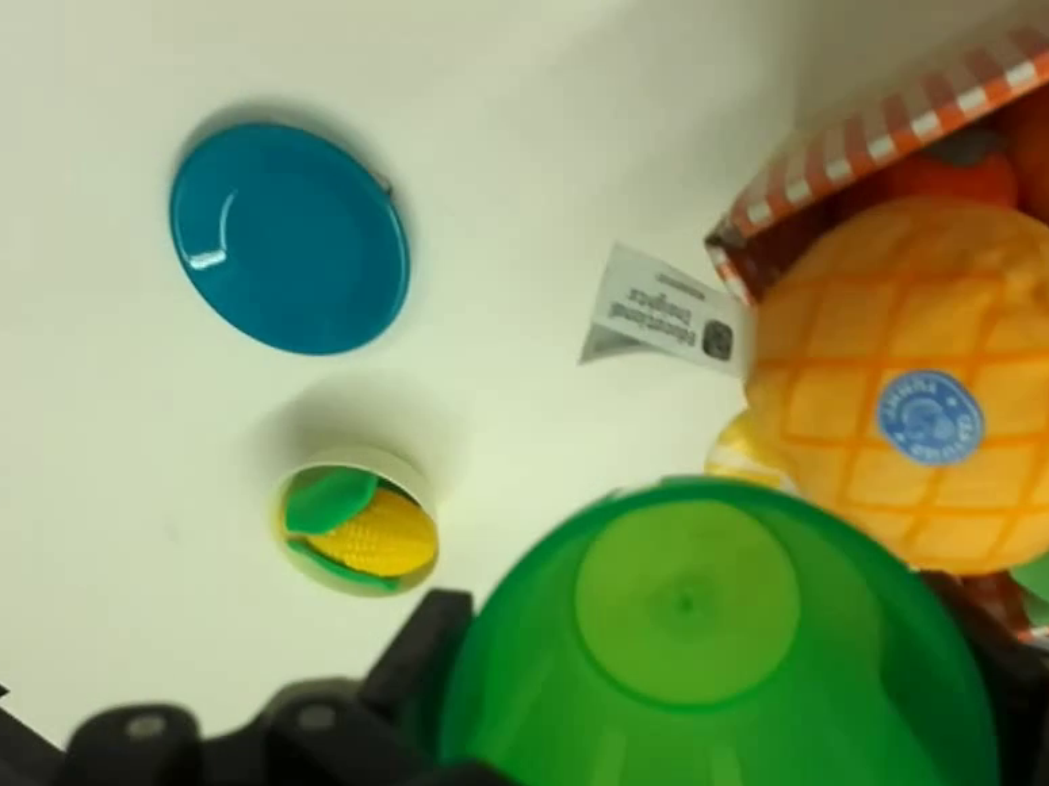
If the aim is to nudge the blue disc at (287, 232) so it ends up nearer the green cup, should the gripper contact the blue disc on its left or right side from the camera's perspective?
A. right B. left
B

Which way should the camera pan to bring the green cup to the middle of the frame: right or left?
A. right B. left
A

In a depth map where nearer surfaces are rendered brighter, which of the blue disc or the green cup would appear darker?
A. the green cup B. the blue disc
B

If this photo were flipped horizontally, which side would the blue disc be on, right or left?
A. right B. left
A

